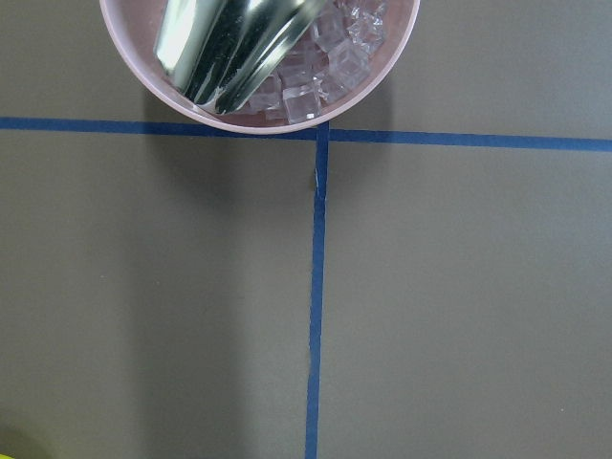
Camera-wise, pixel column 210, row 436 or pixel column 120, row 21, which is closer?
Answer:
Pixel column 120, row 21
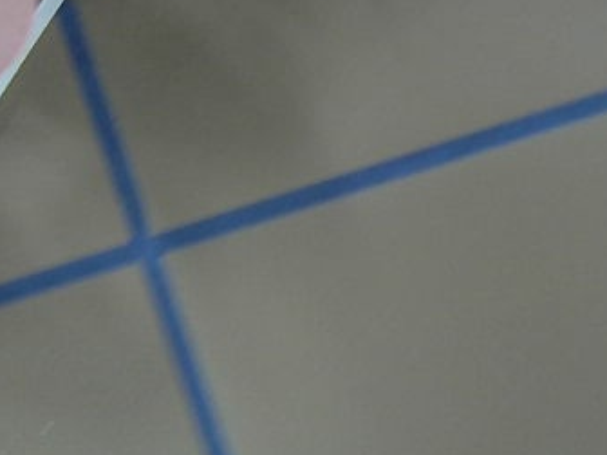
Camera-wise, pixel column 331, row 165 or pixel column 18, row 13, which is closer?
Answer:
Pixel column 18, row 13
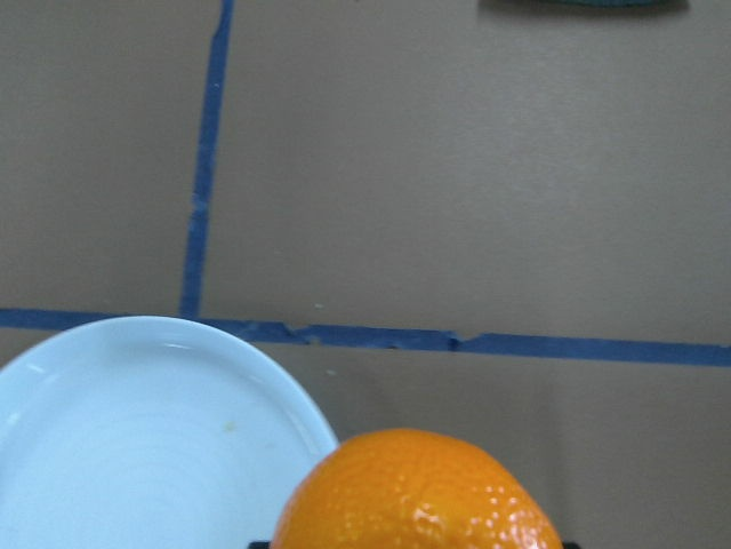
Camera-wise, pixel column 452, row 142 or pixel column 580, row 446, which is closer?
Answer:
Pixel column 580, row 446
